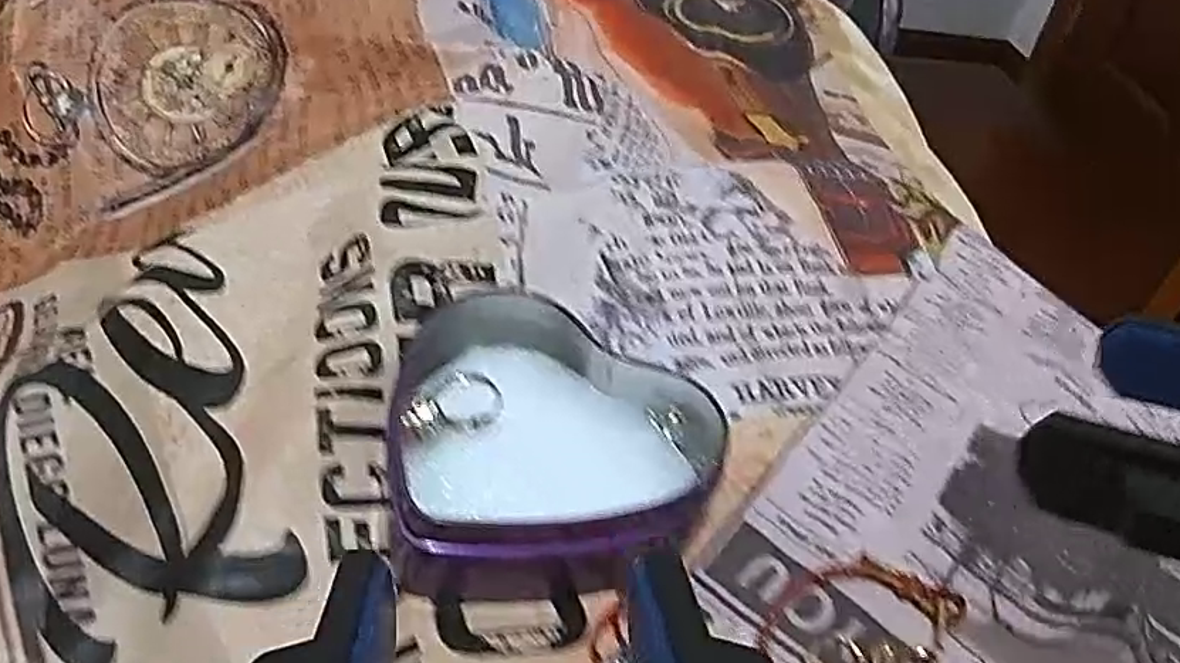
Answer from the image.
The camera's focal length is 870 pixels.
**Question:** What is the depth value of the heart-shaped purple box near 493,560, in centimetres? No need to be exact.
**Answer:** about 22 centimetres

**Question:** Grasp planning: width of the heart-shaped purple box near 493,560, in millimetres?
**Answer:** about 96 millimetres

